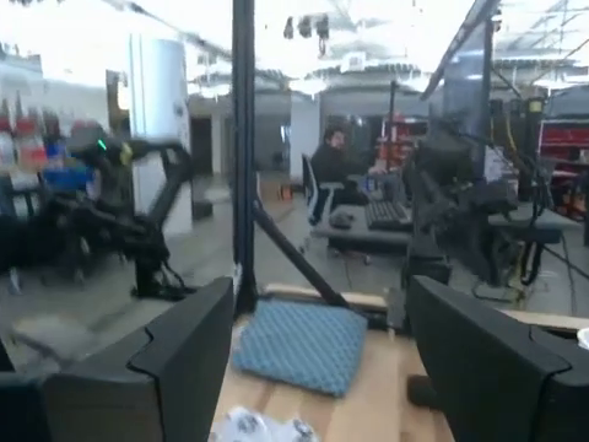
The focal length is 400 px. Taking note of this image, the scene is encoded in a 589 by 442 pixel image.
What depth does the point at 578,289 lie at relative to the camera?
3.486 meters

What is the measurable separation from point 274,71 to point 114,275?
10.375 ft

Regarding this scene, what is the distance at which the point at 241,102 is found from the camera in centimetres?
78.7

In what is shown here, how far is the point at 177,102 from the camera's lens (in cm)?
469.0

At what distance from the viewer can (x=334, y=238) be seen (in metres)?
1.352

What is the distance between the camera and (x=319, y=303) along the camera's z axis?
34.86 inches

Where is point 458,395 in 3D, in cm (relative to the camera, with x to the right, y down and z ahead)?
(3.3, 3.6, 8.2)

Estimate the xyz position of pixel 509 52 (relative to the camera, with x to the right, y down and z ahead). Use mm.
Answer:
(2410, -1892, 4497)

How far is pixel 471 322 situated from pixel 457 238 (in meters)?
0.524

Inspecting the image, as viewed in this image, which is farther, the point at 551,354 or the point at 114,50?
the point at 114,50

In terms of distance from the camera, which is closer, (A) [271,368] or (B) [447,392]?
(B) [447,392]

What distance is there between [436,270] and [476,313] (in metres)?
0.708

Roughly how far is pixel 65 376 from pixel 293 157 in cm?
506.4

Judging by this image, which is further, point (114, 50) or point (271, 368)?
point (114, 50)

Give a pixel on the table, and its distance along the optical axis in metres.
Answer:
[395,378], 0.634 metres

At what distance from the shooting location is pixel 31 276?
3.570 meters

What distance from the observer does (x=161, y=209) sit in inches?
35.37

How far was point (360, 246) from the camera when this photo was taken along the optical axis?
1334mm
